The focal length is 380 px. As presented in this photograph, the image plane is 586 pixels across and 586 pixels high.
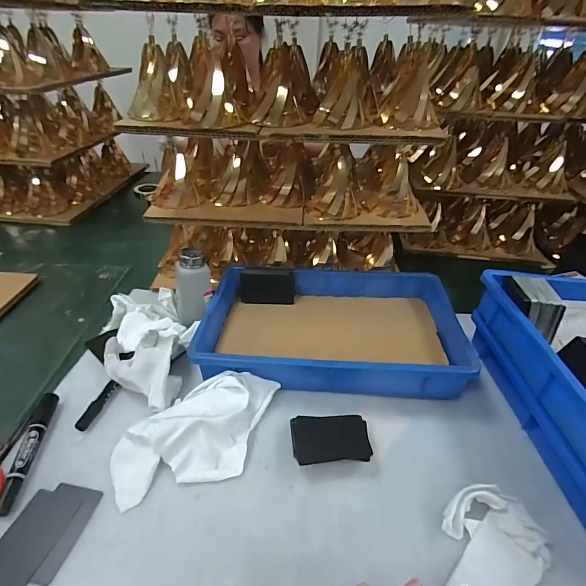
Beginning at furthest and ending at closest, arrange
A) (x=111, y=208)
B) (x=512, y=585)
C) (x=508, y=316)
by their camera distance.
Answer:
(x=111, y=208), (x=508, y=316), (x=512, y=585)

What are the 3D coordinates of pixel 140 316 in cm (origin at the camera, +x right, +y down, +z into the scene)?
(-23.7, 3.7, 58.3)

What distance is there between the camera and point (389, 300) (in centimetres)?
66.0

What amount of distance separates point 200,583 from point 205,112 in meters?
0.55

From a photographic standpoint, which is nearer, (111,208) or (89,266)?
(89,266)

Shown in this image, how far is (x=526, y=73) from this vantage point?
0.66m

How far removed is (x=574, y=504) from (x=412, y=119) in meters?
0.50

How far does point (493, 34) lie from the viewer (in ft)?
2.57

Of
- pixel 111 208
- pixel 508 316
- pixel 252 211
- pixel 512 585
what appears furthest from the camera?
pixel 111 208

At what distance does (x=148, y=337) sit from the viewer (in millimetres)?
548

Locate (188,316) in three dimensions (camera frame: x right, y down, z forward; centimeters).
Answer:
(-16.5, 3.7, 59.2)

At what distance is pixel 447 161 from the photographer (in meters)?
0.74

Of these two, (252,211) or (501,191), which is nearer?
(252,211)

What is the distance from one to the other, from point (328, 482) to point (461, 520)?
137mm

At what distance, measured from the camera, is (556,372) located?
404mm

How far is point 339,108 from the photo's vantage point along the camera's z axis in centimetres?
54.2

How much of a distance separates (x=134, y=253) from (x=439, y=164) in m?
0.66

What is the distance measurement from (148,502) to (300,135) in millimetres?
485

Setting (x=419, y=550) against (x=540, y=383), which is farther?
(x=540, y=383)

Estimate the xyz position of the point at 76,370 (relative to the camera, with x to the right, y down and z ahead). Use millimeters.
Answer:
(-307, 110, 533)

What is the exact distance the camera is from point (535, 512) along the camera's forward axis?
39.1 cm

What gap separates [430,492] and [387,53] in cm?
71.5

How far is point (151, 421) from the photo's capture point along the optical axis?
0.43m
